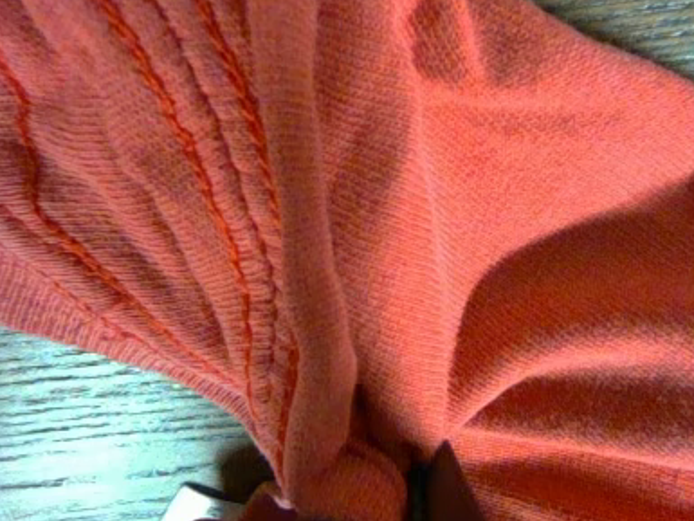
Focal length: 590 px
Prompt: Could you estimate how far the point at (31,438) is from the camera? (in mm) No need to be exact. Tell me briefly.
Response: It's roughly 105 millimetres from the lens.

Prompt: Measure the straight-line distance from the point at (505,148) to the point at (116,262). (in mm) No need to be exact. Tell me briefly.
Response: About 53 millimetres.

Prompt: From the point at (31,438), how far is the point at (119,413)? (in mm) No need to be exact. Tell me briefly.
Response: Best guess: 18 millimetres.

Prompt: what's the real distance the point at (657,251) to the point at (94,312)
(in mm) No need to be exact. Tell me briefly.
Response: About 77 millimetres, straight-line.

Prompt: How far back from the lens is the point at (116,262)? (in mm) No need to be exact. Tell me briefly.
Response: That's 81 millimetres.

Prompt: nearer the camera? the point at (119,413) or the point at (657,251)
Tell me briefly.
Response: Closer: the point at (657,251)

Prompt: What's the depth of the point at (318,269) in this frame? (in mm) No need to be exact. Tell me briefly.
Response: It's 76 millimetres away.

